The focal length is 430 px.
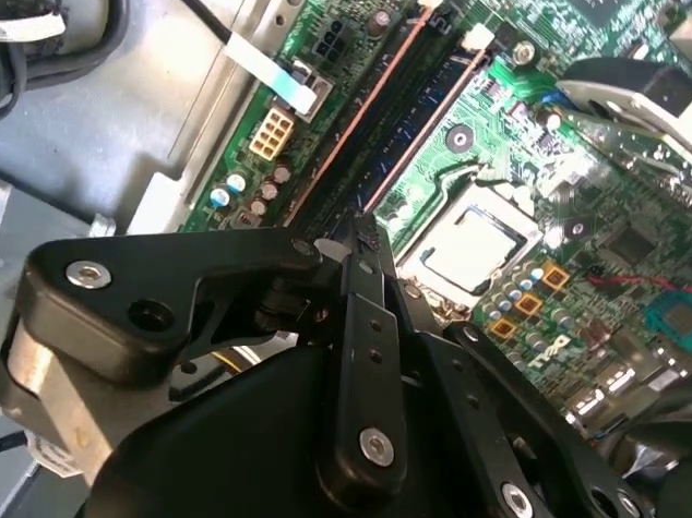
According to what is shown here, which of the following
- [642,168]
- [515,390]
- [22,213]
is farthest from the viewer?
[22,213]

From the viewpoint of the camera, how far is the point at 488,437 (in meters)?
0.074

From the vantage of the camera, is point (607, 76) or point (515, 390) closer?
point (515, 390)

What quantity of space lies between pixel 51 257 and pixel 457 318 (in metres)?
0.191

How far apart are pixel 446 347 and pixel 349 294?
0.081ft

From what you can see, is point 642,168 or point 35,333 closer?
point 35,333

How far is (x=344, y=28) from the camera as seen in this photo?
14.9 cm

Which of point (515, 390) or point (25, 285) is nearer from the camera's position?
point (25, 285)

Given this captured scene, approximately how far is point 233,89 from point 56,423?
0.152 metres

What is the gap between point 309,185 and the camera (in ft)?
0.516

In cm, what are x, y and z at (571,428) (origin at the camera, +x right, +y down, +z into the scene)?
(4.9, 3.7, 9.3)

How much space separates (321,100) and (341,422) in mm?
132

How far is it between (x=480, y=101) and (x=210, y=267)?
13.8 centimetres

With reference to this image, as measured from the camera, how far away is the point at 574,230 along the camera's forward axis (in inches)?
8.08

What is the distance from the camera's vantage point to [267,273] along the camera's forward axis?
3.94 inches

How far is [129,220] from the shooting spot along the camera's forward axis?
212 millimetres

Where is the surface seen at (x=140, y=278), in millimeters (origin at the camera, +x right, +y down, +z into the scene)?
(-36, 3, 74)

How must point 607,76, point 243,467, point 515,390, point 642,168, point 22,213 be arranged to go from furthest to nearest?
point 22,213
point 642,168
point 607,76
point 515,390
point 243,467

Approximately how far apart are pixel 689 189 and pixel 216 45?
18.4cm

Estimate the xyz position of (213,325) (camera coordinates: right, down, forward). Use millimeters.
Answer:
(-30, 15, 97)

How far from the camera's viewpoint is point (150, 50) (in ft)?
0.585

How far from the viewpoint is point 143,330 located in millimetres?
66

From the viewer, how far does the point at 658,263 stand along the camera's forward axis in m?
0.216
